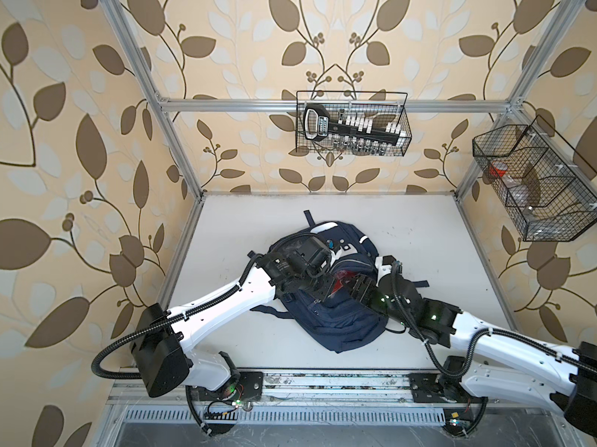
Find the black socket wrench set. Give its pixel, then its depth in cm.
(341, 129), 86.5 cm
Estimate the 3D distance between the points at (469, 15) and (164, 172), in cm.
109.7
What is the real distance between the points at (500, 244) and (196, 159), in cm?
123.0
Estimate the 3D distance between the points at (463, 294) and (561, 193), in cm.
40.1
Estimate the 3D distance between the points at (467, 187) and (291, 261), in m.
0.975
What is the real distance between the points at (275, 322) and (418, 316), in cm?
46.0
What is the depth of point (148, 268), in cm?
92.0
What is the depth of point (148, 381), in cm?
42.1
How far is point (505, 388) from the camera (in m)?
0.545
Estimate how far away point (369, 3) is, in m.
0.739
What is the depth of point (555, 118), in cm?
78.7
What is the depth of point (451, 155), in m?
1.101
